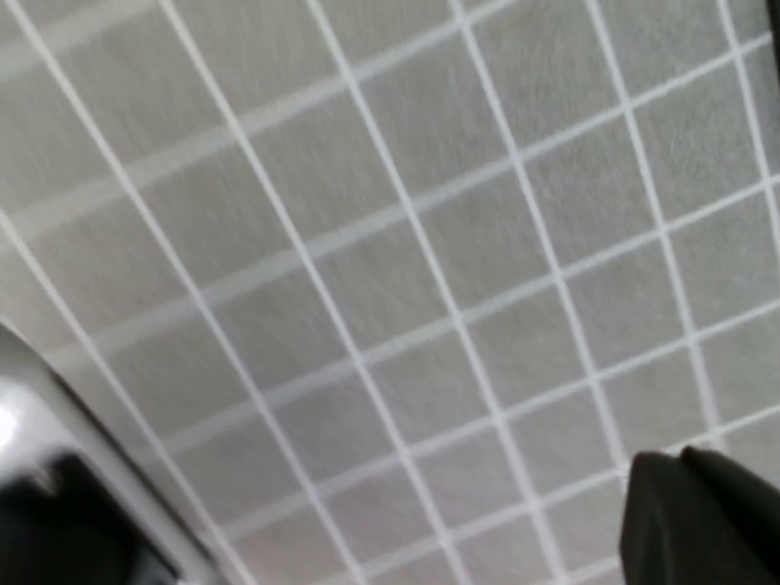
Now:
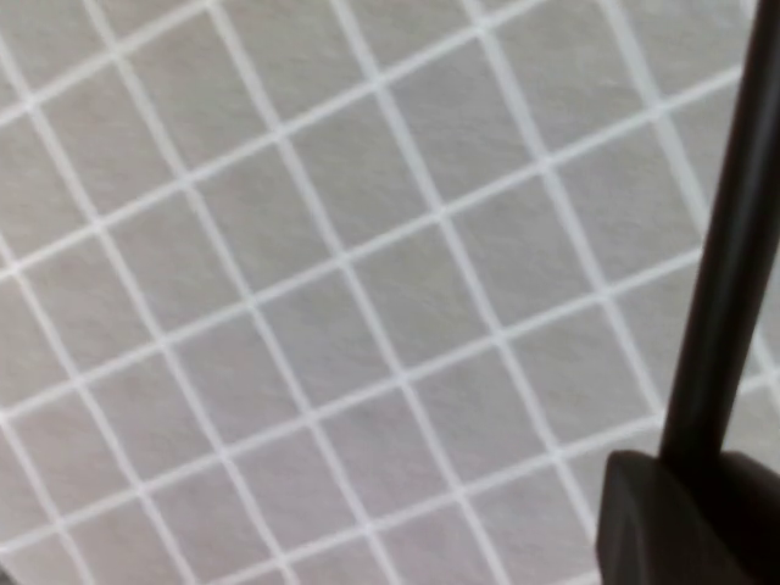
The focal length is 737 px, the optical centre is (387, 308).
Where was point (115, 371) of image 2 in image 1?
out of view
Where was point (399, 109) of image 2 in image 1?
out of view
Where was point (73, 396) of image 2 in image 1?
out of view
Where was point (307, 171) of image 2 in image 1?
out of view
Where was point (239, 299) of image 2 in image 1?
out of view
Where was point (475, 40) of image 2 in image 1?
out of view
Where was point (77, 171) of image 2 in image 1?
out of view
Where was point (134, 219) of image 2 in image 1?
out of view
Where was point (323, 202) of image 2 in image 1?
out of view
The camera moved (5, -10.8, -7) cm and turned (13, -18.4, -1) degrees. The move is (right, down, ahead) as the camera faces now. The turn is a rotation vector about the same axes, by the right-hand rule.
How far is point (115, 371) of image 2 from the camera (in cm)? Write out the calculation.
Same point in image 1: out of view, so can't triangulate
Estimated depth ≈ 35.0 cm
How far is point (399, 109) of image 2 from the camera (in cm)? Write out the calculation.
Same point in image 1: out of view, so can't triangulate
Estimated depth ≈ 29.4 cm
